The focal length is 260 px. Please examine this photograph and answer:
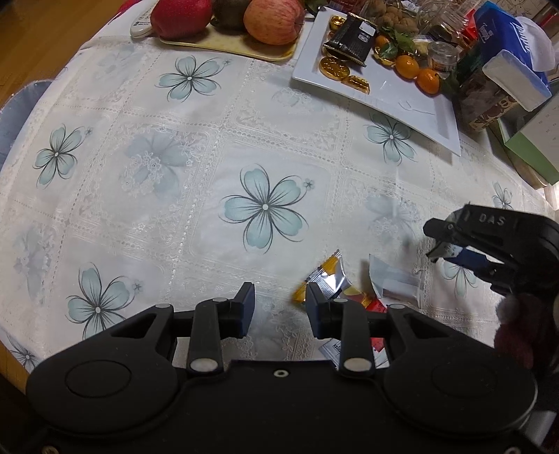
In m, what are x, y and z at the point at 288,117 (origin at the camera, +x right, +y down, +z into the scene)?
(0.006, -0.120, 0.266)

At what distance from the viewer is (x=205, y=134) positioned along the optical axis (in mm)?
242

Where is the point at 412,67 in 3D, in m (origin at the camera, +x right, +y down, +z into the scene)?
(0.199, -0.246, 0.306)

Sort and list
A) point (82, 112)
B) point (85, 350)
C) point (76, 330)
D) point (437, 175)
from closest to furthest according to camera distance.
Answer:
point (85, 350), point (76, 330), point (82, 112), point (437, 175)

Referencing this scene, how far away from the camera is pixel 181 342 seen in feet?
0.62

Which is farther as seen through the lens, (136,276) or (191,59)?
(191,59)

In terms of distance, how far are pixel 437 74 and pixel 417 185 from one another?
206 mm

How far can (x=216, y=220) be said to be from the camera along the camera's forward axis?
0.23 meters

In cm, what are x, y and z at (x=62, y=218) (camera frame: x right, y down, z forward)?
(-22.3, -1.0, 19.4)

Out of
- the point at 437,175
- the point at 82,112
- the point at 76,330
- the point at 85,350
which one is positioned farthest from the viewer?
the point at 437,175

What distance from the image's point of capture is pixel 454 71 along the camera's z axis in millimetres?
295

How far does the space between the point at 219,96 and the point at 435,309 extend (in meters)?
0.34

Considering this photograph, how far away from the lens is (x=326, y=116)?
277 millimetres

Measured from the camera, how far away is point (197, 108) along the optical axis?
248 millimetres

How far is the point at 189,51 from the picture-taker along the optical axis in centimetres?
26.4

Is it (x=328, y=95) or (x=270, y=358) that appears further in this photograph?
(x=328, y=95)

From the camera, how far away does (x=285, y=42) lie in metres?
0.27

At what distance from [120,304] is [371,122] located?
336mm

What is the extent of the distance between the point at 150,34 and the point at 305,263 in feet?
1.23

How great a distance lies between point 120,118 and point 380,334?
0.31m

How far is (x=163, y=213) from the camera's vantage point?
218mm

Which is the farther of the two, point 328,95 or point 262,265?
point 328,95

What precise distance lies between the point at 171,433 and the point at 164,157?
0.24 meters
